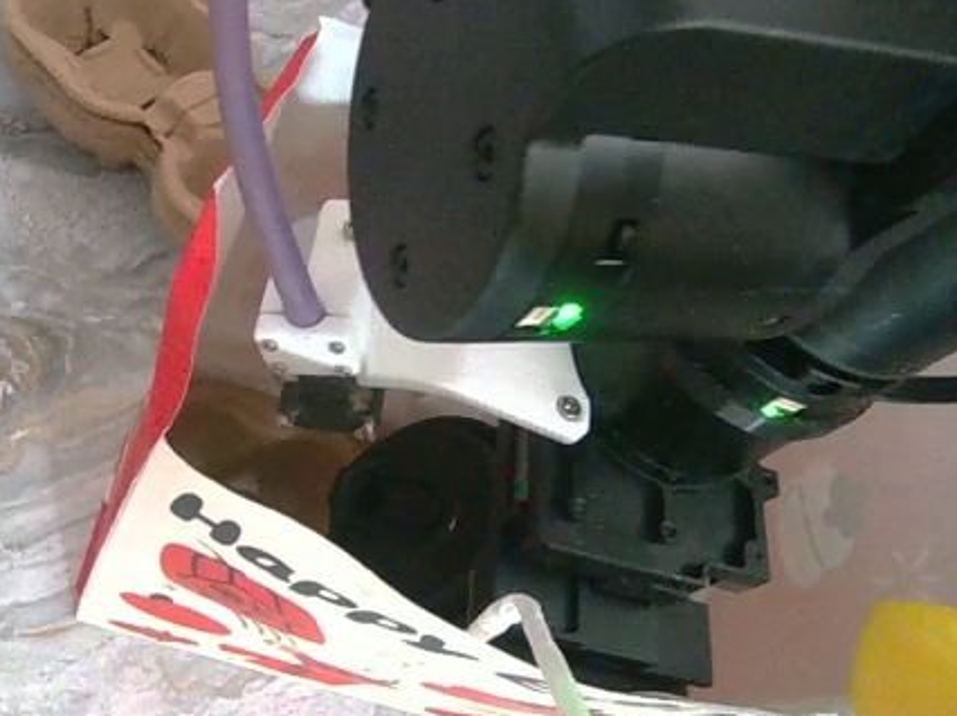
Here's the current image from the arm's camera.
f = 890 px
Which of the brown carrier @ [108, 61] or the black lid @ [423, 512] would a wiper moving upward from the image's bottom border reach sooner? -> the black lid
If the brown carrier @ [108, 61] and the black lid @ [423, 512] traded places in a tray, with the black lid @ [423, 512] moving to where the brown carrier @ [108, 61] is, which way in the image would the black lid @ [423, 512] move, right or left? -> left
If objects are stored in an array ordered by image column, with index 0 at the left, which gets the last index: the black lid @ [423, 512] or the brown carrier @ [108, 61]? -> the black lid
